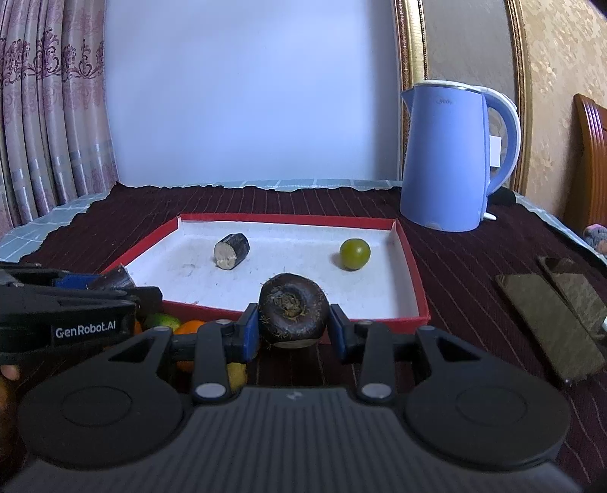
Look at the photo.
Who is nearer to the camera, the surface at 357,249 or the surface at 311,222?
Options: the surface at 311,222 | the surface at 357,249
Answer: the surface at 357,249
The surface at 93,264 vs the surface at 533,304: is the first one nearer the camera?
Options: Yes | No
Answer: No
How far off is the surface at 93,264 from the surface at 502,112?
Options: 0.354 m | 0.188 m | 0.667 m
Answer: 0.667 m
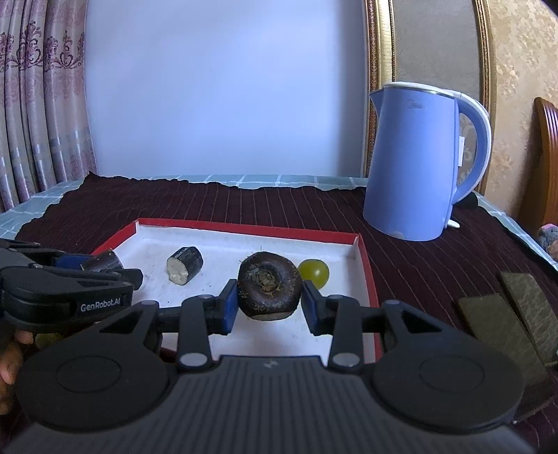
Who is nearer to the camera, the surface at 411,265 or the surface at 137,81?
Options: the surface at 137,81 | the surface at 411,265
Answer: the surface at 411,265
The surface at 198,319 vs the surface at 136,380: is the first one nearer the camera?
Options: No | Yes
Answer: No
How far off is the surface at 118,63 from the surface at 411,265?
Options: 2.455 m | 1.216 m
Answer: 1.216 m
